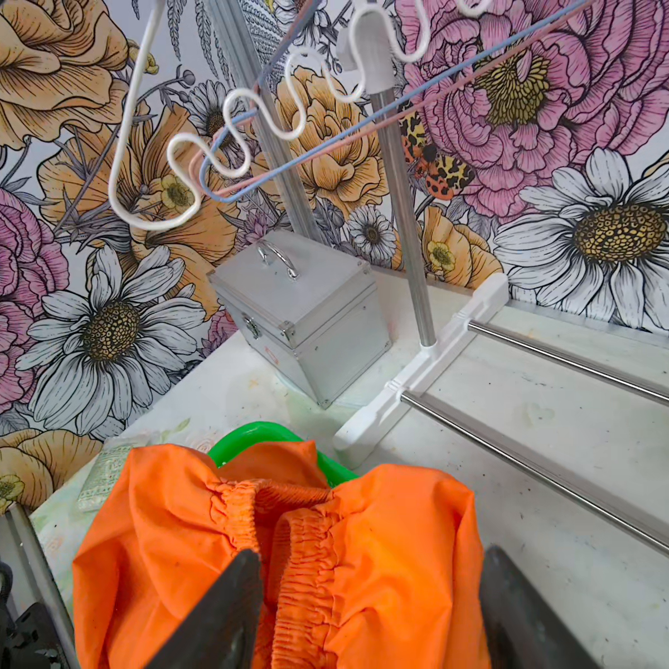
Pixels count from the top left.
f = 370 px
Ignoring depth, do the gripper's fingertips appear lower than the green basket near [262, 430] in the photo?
Yes

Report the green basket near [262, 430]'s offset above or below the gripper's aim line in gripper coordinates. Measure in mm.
202 mm down

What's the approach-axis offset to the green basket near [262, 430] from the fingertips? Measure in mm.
309 mm

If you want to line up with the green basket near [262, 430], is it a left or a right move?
Left

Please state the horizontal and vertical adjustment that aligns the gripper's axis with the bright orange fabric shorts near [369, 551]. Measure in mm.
1 mm left, then 174 mm down

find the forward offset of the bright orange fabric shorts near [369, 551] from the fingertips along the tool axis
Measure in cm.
13.4 cm

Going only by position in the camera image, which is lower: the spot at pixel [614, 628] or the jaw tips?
The spot at pixel [614, 628]

